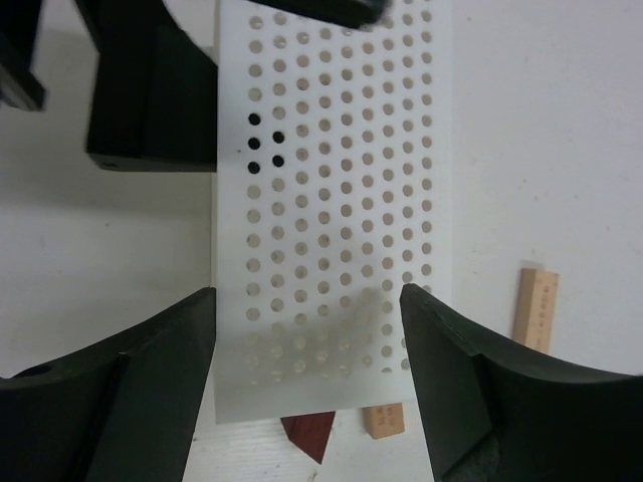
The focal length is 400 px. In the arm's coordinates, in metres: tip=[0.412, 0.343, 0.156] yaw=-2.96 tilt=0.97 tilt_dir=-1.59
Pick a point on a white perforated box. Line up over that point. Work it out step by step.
White perforated box: at (332, 201)
Spot straight below the gripper: (302, 293)
Gap right in the picture ≈ 0.013 m
Gap up in the picture ≈ 0.038 m
Picture right, in the arm's axes = (cos(yaw), sin(yaw)) = (cos(-2.96), sin(-2.96)) = (-0.984, -0.181)
Picture up, in the arm's axes = (-sin(yaw), cos(yaw)) = (0.181, -0.984)
Move = gap right · picture right + gap up · picture up = 0.013 · (-0.984, -0.181) + 0.038 · (0.181, -0.984) = (-0.006, -0.040) m
Target = tip + move = (0.412, 0.343) + (-0.006, -0.040) = (0.406, 0.303) m
Distance to move = √((-0.006)² + (-0.040)²) = 0.040 m
Lined up before moving (within 0.02 m)? 0.040 ≥ 0.02, so no
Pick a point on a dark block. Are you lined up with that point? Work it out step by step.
Dark block: at (311, 434)
Spot straight below the gripper: (302, 293)
Gap right in the picture ≈ 0.028 m
Gap up in the picture ≈ -0.098 m
Picture right, in the arm's axes = (cos(yaw), sin(yaw)) = (cos(-2.96), sin(-2.96)) = (-0.984, -0.181)
Picture up, in the arm's axes = (-sin(yaw), cos(yaw)) = (0.181, -0.984)
Move = gap right · picture right + gap up · picture up = 0.028 · (-0.984, -0.181) + (-0.098) · (0.181, -0.984) = (-0.045, 0.091) m
Target = tip + move = (0.412, 0.343) + (-0.045, 0.091) = (0.367, 0.434) m
Distance to move = √((-0.045)² + 0.091²) = 0.102 m
Lined up (within 0.02 m)? 0.102 ≥ 0.02, so no
